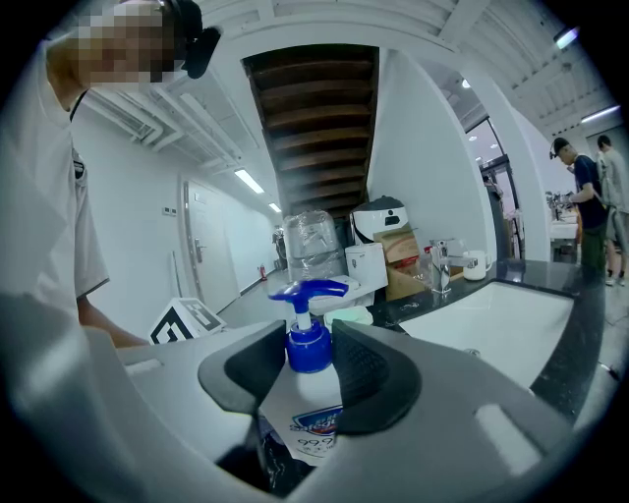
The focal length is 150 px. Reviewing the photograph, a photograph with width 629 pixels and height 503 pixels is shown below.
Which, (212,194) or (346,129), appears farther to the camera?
(212,194)

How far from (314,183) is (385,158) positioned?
3.283 feet

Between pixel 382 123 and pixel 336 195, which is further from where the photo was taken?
pixel 336 195

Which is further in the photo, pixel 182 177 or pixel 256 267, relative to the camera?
pixel 256 267

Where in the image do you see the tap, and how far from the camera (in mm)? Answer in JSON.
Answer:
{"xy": [438, 262], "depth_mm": 374}

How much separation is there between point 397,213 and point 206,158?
8.973 feet

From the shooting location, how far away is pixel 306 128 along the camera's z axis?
1414mm

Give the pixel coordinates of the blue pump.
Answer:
(309, 290)

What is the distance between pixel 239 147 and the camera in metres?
1.80

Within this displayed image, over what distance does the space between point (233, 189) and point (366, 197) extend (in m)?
2.82

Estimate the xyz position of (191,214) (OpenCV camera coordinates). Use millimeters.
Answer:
(-1670, -461, 1678)

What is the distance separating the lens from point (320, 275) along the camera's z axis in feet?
4.58

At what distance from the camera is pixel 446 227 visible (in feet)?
3.04

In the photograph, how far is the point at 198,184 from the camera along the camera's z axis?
1855 mm

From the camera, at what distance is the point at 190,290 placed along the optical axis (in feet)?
4.85

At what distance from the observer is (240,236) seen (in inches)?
121.64

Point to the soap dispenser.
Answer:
[307, 399]

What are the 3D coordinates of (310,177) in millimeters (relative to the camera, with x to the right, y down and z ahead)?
(-35, -994, 1959)

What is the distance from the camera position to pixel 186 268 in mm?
1502

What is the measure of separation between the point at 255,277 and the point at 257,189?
2.09m
